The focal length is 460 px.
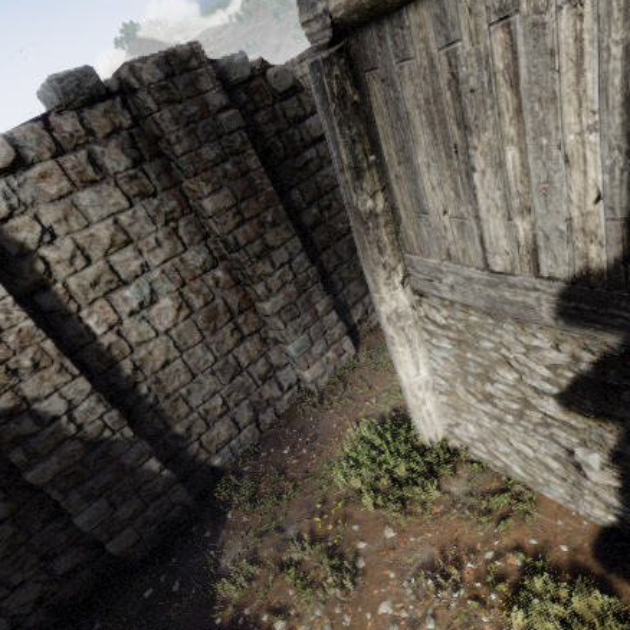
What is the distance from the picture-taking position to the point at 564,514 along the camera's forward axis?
4.65 meters

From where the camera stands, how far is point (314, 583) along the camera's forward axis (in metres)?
5.45

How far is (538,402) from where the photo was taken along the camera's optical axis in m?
4.14

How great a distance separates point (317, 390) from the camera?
927 cm

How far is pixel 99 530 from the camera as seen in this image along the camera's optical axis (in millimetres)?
6899

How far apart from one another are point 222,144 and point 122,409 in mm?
4495

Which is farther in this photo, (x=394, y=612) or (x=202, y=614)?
(x=202, y=614)

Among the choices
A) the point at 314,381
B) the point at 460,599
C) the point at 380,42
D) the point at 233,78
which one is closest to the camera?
the point at 380,42

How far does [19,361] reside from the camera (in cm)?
622

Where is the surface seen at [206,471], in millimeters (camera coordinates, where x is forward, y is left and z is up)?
(8307, 1917, -2811)

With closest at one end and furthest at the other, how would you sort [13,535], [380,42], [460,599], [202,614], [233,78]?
[380,42] < [460,599] < [202,614] < [13,535] < [233,78]

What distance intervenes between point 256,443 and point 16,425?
12.7ft

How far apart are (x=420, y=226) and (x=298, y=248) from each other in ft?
15.0

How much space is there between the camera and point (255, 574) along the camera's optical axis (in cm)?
606

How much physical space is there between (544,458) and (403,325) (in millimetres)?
2057

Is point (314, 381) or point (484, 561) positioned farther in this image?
point (314, 381)

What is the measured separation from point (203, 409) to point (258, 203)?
12.2 ft

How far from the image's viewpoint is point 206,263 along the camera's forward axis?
8112 mm

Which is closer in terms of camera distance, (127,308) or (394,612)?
(394,612)

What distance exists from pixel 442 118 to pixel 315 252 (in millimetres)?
6090

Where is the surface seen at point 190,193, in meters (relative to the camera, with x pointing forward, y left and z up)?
(7.80, 1.99, 1.95)

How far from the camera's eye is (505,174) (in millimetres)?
3242

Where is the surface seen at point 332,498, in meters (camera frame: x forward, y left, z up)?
(6.55, -0.28, -2.67)
